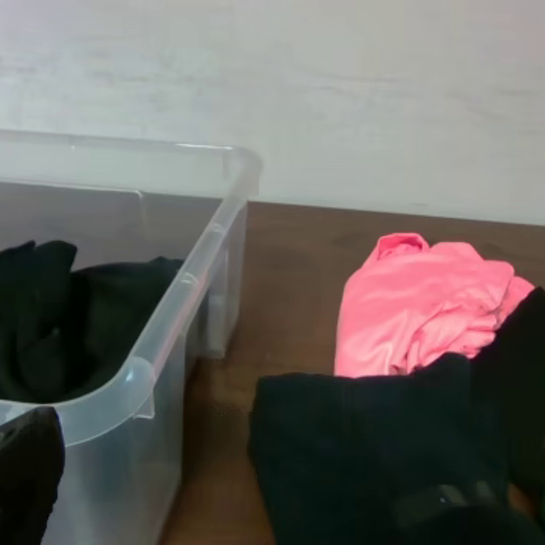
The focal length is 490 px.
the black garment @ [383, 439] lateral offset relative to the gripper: right 4 centimeters
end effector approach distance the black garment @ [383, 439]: 12 centimeters
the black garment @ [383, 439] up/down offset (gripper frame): down 11 centimeters
